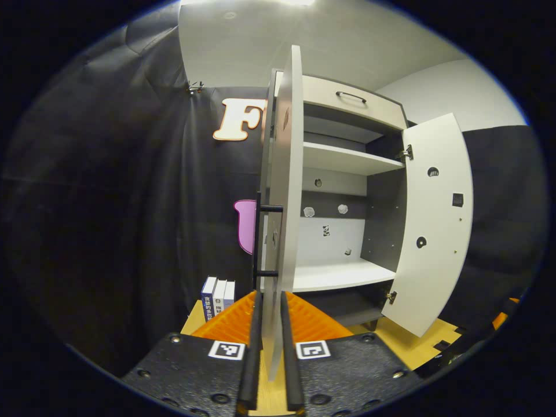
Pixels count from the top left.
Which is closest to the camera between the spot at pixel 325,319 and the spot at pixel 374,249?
The nearer one is the spot at pixel 325,319.
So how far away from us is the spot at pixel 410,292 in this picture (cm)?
It's roughly 41 centimetres from the lens.
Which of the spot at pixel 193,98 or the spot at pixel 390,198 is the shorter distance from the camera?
The spot at pixel 390,198 is in front.
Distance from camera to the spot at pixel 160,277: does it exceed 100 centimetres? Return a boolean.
False
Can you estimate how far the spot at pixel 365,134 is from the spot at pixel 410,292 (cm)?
Looks like 66 centimetres.
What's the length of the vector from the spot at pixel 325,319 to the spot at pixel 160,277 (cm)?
Looks like 86 centimetres.
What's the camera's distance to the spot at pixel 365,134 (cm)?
That's 62 centimetres.
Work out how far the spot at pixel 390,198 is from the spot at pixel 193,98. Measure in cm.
111 centimetres
